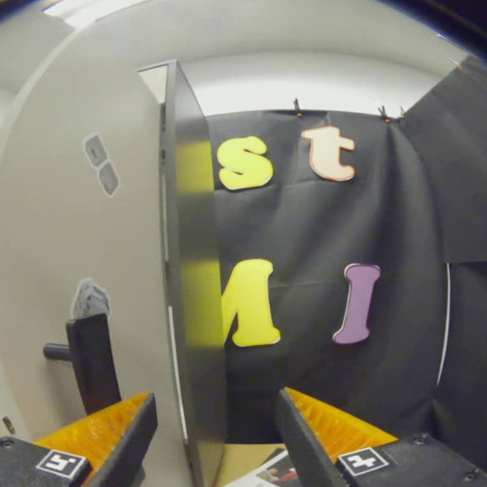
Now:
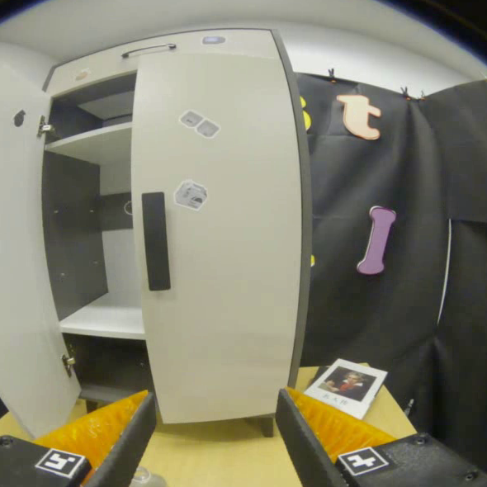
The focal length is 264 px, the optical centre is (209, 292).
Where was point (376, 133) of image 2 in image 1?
[350, 171]
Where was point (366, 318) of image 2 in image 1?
[349, 391]
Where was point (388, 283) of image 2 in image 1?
[375, 350]
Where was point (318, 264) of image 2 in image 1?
[284, 340]
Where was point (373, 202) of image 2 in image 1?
[350, 259]
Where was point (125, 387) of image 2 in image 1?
hidden
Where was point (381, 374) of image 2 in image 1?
hidden
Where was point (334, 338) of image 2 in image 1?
hidden
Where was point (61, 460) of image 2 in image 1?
on the gripper
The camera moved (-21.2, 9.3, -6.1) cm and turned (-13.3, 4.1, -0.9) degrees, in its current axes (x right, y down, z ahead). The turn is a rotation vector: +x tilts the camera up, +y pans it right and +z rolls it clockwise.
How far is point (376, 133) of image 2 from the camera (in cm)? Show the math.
In image 1: (350, 171)
Lens distortion: too large to triangulate
Estimated depth ~ 68.7 cm
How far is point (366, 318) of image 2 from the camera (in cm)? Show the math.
In image 1: (349, 391)
Lens distortion: too large to triangulate
Estimated depth ~ 94.4 cm
